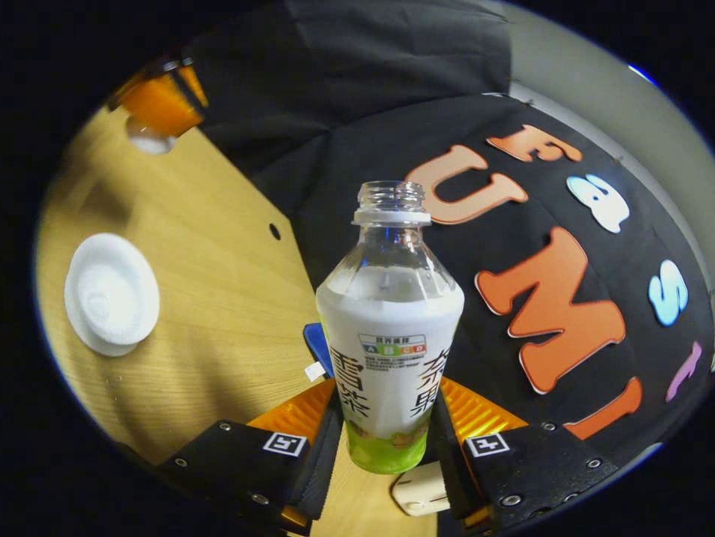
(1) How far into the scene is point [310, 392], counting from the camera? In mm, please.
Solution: 113 mm.
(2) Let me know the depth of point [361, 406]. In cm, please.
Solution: 8.6 cm.
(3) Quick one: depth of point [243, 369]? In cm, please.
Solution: 26.6 cm.
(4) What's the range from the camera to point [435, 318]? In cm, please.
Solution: 6.9 cm.
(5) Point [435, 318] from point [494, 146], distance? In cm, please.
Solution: 81.0 cm.
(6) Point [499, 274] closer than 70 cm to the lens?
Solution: Yes.
